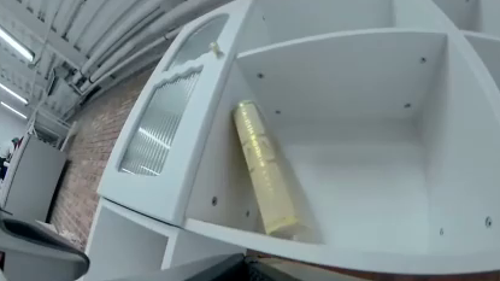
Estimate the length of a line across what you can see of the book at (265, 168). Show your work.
Physical span ≈ 4.1 cm
Opposite edges: (249, 174), (278, 165)
Apparent span = √((278 - 249)² + (174 - 165)²) = 30 px
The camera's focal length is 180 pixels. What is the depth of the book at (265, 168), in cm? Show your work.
Depth = focal length · physical span / apparent span = 180 · 4.1 / 30 = 24.6 cm
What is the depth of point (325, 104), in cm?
39.2
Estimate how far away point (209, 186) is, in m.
0.27
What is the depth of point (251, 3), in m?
0.40
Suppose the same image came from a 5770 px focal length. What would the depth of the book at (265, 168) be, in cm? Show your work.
Depth = focal length · physical span / apparent span = 5770 · 4.1 / 30 = 788.6 cm
